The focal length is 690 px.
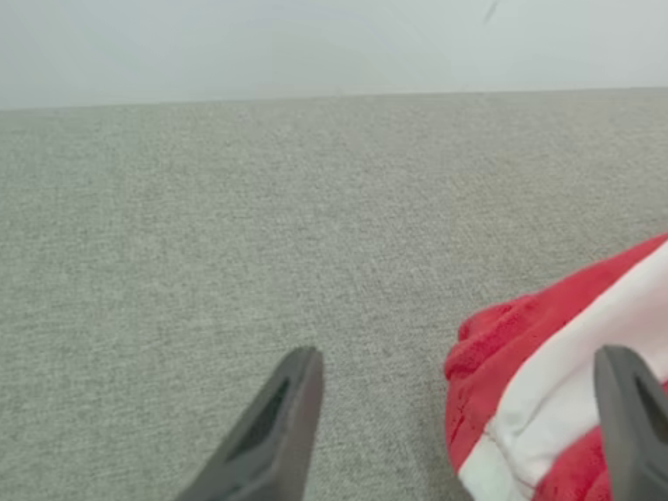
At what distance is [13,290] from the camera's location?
8.31 inches

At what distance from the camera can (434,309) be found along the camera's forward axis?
210mm

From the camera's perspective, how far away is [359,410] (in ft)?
0.58

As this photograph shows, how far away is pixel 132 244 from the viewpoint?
0.23 meters

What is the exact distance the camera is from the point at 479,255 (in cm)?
23.6

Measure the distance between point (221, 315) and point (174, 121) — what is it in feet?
0.48

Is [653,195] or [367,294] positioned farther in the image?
[653,195]

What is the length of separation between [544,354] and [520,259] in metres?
0.11

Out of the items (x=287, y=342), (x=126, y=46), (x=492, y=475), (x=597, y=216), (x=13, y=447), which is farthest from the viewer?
(x=126, y=46)

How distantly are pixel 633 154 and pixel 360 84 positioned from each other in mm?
253

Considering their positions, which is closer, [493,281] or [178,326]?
[178,326]

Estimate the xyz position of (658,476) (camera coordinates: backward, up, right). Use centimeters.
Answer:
(-7.2, -2.6, 3.7)

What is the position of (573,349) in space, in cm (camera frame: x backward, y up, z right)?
(-12.6, -1.9, 4.6)

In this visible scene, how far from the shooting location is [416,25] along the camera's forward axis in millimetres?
517

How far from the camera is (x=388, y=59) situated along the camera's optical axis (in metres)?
0.53

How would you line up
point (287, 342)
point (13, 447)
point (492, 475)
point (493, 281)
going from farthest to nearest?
point (493, 281) → point (287, 342) → point (13, 447) → point (492, 475)

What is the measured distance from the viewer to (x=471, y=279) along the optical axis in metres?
0.22

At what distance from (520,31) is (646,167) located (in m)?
0.26

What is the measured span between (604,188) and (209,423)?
0.658 ft

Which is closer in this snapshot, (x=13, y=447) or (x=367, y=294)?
(x=13, y=447)

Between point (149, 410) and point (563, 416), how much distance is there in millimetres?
102

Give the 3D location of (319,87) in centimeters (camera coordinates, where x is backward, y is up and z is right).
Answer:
(-52.7, 12.1, -0.9)

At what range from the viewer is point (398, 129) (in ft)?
1.09
